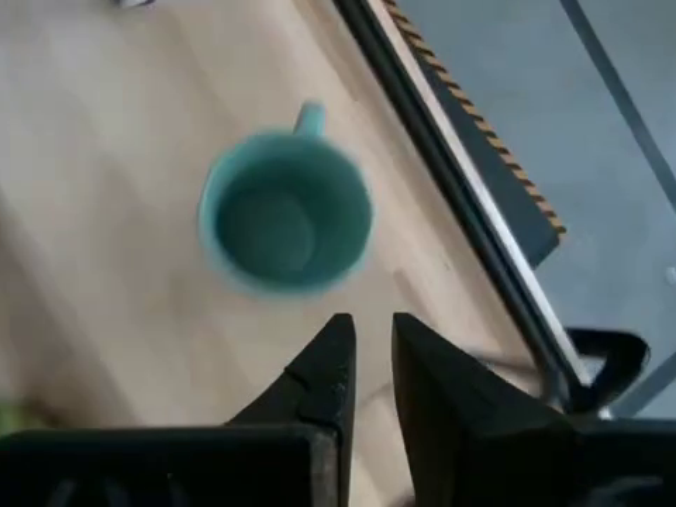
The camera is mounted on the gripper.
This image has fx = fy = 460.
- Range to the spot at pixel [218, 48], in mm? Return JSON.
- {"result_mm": 337}
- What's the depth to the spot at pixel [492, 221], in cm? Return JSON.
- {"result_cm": 41.4}
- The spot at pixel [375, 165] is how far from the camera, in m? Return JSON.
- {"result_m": 0.404}
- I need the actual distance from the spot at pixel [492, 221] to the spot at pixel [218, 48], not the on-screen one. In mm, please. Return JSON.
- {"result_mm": 270}
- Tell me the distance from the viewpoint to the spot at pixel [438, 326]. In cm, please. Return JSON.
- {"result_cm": 40.1}
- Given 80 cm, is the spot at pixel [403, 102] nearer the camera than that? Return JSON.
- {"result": true}
